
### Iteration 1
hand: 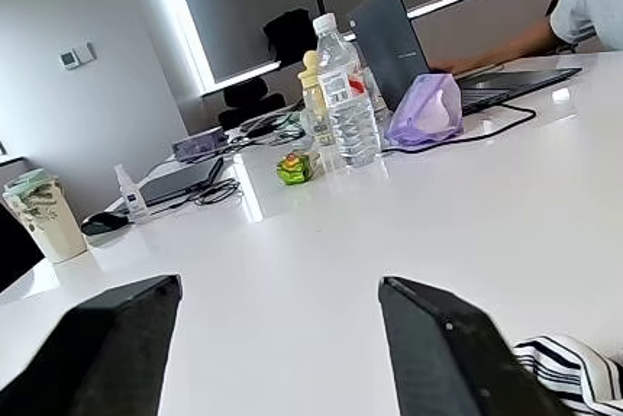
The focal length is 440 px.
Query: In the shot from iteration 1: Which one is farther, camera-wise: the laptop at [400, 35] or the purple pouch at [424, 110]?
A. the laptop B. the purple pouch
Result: A

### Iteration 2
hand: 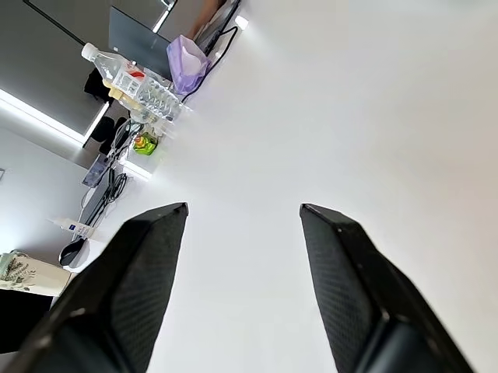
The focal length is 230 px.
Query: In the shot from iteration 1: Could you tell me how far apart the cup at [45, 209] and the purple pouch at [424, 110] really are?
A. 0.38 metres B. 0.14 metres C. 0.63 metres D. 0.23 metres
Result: C
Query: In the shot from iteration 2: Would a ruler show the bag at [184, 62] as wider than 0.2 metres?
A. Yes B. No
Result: B
